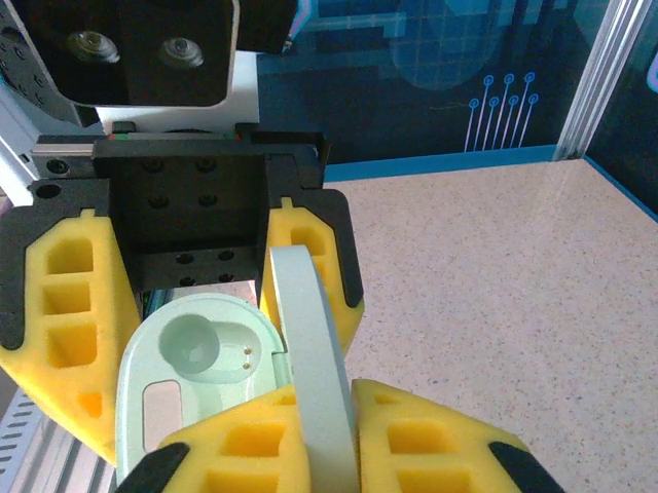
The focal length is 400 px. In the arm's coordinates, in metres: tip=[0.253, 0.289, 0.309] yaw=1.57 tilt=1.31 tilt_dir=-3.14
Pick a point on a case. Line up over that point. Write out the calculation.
Case: at (196, 354)
Spot straight below the gripper: (336, 399)
Offset right in the image ≈ -0.035 m
Offset up in the image ≈ 0.013 m
Image right, in the arm's axes = (cos(yaw), sin(yaw)) = (cos(1.57), sin(1.57)) = (0.001, 1.000)
Image up, in the arm's axes = (-sin(yaw), cos(yaw)) = (-1.000, 0.001)
Move = offset right * image right + offset up * image up = -0.035 * (0.001, 1.000) + 0.013 * (-1.000, 0.001) = (-0.013, -0.035) m
Goal = tip + move = (0.253, 0.289) + (-0.013, -0.035) = (0.240, 0.254) m
Length of the move = sqrt((-0.013)^2 + (-0.035)^2) = 0.037 m
Lined up to begin with (within 0.02 m)? 0.037 >= 0.02, so no
